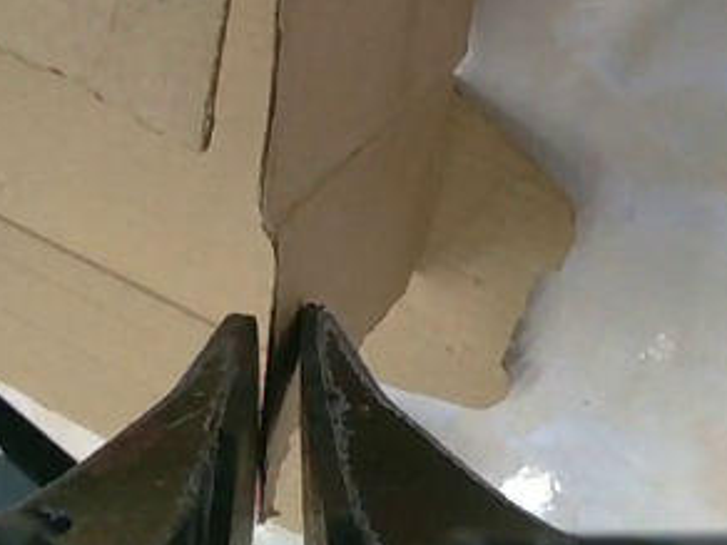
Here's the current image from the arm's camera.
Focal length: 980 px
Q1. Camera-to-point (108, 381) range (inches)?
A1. Roughly 10.8 inches

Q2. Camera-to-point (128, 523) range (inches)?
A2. Roughly 2.9 inches

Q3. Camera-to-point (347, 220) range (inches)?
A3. Roughly 6.2 inches

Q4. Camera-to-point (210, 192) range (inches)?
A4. Roughly 9.2 inches

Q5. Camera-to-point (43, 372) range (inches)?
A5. Roughly 11.2 inches

